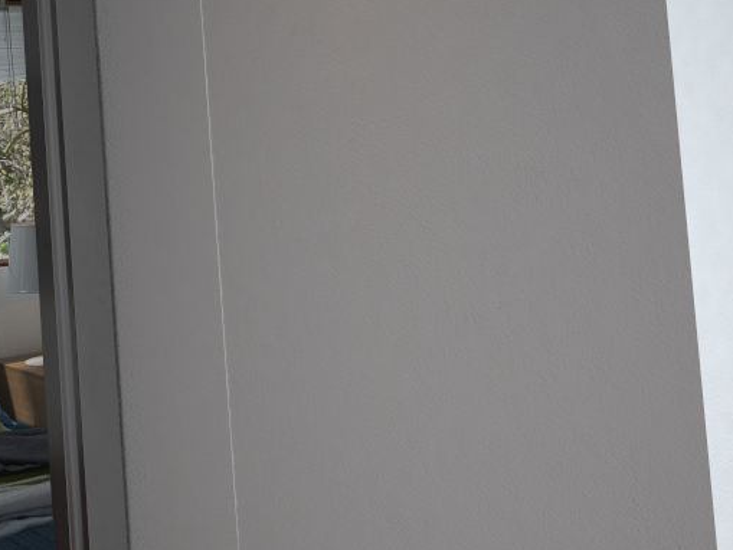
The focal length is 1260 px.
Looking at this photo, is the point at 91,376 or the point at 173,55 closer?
the point at 173,55

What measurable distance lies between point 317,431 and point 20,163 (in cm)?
483

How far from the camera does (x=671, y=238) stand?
80 centimetres

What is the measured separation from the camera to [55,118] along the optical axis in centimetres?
137

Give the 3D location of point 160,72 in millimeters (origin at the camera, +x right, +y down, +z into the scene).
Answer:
(-212, -207, 1274)

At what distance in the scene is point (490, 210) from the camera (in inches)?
36.3

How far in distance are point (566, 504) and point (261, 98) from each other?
0.45m

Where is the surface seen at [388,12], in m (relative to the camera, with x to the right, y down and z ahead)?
(0.02, -0.21, 0.98)

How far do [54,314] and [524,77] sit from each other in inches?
28.5

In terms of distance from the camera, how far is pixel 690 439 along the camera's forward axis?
0.81 m

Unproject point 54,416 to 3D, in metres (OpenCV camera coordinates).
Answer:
(-0.35, 0.16, 1.43)

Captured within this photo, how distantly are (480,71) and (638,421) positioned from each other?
0.26 metres

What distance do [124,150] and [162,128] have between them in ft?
0.29

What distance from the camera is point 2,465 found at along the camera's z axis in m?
4.06

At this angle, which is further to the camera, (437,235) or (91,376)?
(91,376)

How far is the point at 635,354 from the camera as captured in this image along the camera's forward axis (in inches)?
32.9

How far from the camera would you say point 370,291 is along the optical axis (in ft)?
3.42

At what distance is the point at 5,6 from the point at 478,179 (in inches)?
198

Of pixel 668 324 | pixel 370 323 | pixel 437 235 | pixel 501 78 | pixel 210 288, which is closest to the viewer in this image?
pixel 668 324

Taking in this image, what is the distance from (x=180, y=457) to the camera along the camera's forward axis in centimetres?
133

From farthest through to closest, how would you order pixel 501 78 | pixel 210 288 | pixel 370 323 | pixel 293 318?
pixel 210 288
pixel 293 318
pixel 370 323
pixel 501 78

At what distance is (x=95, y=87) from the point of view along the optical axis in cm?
138

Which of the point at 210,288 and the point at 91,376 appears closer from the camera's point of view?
the point at 210,288
